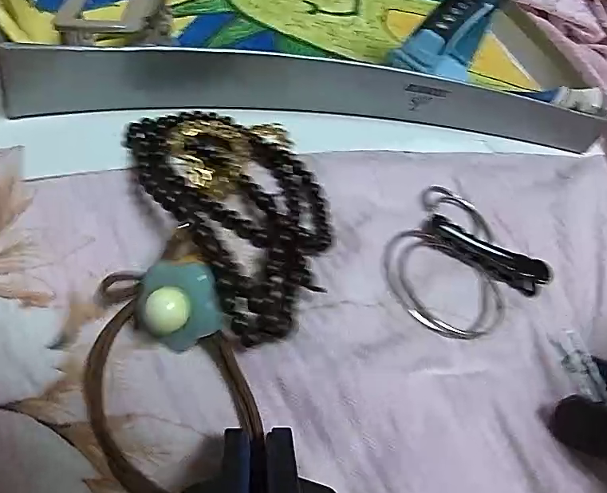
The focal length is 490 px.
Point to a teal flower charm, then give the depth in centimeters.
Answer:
[172,306], 12.2 centimeters

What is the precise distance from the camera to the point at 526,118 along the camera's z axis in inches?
9.79

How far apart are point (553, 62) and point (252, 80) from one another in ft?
0.849

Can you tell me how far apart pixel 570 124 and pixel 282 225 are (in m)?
0.206

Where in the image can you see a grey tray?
[248, 88]

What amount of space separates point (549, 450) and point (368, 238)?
10.0 cm

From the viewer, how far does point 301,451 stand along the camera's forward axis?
0.393 feet

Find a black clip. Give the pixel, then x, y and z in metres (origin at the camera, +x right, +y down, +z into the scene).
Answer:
(496, 258), at (0.079, 0.003, 0.191)

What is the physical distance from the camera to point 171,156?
6.65 inches

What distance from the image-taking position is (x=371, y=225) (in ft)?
0.599

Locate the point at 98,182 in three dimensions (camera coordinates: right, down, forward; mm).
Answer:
(-70, -24, 159)

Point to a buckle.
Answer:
(109, 13)

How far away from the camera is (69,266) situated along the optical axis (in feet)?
0.443

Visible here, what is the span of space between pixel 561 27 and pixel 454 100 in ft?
1.116

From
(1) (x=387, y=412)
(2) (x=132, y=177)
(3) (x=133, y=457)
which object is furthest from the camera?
(2) (x=132, y=177)

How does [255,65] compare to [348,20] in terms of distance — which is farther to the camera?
[348,20]

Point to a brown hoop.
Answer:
(93, 386)

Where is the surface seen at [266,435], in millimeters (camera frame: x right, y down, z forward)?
(-8, 45, 111)

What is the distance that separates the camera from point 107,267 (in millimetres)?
139

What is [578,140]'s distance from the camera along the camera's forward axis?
0.912 ft

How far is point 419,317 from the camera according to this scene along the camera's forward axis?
0.161m

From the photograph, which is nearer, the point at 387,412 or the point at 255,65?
the point at 387,412
